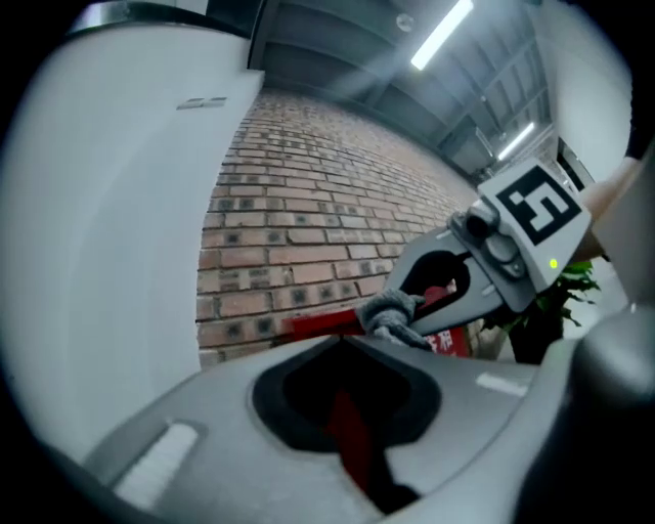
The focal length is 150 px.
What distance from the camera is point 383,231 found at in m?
0.60

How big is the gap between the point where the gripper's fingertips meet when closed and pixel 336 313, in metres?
0.07

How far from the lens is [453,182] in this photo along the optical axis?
5.456ft

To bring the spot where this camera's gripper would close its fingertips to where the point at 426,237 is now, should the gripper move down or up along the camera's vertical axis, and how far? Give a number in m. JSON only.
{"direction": "up", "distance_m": 0.075}

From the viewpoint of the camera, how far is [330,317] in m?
0.17

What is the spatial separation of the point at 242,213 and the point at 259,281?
0.706 feet

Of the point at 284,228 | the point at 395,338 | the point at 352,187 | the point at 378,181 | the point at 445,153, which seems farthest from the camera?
the point at 445,153

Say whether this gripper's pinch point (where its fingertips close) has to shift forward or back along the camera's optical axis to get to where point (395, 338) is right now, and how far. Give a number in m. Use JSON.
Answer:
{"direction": "back", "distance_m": 0.023}

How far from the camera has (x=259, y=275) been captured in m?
0.36

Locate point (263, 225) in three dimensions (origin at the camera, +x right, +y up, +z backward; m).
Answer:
(-0.199, 0.098, -0.414)

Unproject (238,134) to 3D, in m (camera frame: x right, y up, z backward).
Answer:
(-0.442, 0.591, -0.540)

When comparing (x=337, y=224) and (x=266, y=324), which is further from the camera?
(x=337, y=224)

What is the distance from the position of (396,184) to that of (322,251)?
69.6cm

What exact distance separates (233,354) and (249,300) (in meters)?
0.13

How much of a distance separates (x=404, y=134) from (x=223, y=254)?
2.61 m

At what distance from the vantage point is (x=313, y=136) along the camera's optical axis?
2.411ft

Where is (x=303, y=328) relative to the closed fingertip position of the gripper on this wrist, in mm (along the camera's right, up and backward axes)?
(-40, -20, -46)

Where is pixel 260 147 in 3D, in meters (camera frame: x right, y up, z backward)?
(-0.313, 0.485, -0.545)

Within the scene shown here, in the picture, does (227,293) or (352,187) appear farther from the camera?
(352,187)

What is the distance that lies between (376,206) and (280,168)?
0.43m

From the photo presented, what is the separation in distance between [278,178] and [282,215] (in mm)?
174

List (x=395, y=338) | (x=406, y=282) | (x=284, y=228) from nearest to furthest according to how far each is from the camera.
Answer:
(x=395, y=338), (x=406, y=282), (x=284, y=228)

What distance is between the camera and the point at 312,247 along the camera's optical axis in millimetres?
447

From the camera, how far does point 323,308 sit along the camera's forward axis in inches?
15.28

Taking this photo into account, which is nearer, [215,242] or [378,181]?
[215,242]

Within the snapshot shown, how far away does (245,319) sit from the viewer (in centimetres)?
30.7

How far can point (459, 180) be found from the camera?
1.94 metres
